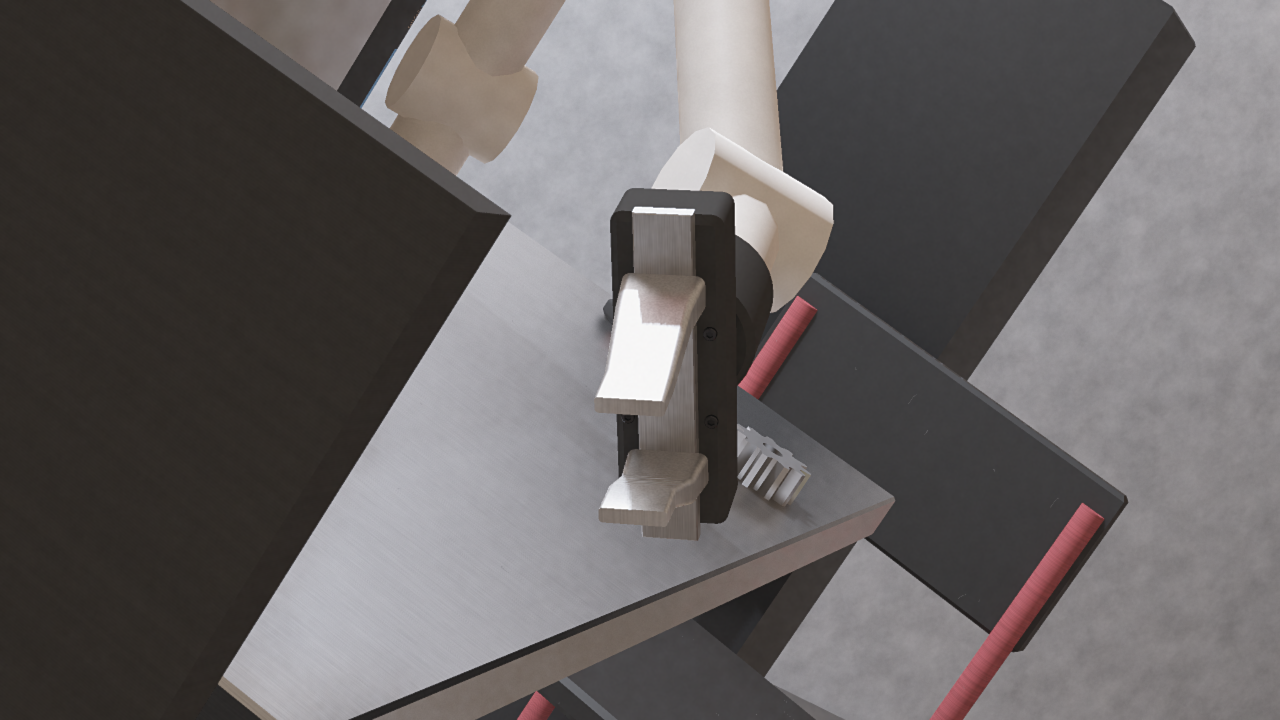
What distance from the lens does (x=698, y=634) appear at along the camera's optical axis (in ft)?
8.072

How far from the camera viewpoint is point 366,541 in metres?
0.803

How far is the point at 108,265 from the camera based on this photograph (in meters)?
0.486

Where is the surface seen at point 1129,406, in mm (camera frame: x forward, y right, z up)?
(4089, 880, -84)

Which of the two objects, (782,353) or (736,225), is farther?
(782,353)

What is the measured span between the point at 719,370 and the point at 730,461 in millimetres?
41

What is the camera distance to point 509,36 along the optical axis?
3.804ft

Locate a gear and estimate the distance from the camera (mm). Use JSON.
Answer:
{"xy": [768, 467], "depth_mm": 1223}

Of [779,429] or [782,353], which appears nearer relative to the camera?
[779,429]

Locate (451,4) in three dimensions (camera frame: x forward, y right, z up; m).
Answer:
(3.548, -0.294, 0.555)

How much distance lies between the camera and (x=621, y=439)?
818mm

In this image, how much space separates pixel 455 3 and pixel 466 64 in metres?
2.432

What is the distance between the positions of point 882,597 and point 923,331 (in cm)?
168.8

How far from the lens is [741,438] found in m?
1.232

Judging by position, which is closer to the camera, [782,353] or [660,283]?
[660,283]

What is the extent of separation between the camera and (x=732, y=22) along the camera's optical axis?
97.5cm

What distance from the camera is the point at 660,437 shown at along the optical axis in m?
0.806

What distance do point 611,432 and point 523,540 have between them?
0.250 m
